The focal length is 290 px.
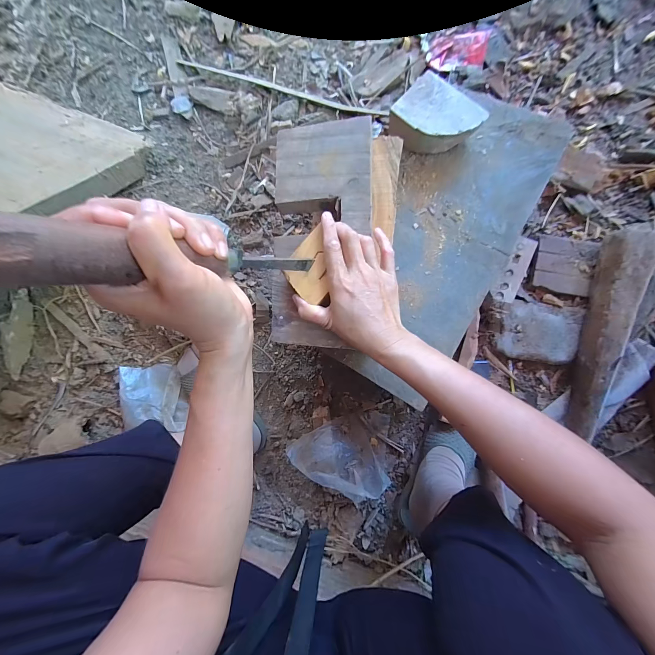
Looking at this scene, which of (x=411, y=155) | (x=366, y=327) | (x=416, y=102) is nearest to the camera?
(x=366, y=327)

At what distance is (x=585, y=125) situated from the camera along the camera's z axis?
1.736 feet

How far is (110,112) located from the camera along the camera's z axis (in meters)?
0.634

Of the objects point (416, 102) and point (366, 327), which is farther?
point (416, 102)

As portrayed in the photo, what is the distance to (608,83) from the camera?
0.529 meters

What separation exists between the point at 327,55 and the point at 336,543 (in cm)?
95.3

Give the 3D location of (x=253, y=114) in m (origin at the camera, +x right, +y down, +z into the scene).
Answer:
(-0.150, -0.435, 0.594)

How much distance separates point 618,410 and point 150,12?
1.207 metres

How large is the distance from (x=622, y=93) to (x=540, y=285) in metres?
0.387

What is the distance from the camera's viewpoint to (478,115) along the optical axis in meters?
0.382

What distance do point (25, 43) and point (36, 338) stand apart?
673 millimetres

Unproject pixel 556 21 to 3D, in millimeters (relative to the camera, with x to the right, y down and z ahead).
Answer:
(419, -559, 530)

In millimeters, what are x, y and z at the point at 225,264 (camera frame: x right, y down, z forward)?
(-75, -46, 213)

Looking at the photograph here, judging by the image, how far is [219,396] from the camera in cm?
21.7

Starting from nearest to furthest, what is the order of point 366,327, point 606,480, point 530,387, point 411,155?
point 606,480 → point 366,327 → point 411,155 → point 530,387

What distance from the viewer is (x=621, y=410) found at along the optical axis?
1.580 feet

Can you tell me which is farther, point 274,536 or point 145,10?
point 145,10

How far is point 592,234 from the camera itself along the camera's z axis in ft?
1.659

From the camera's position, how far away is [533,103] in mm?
541

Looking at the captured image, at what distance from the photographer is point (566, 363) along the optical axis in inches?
18.90

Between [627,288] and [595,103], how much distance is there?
366 millimetres

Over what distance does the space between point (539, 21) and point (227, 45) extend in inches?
24.03

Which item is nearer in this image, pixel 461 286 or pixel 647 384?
pixel 461 286
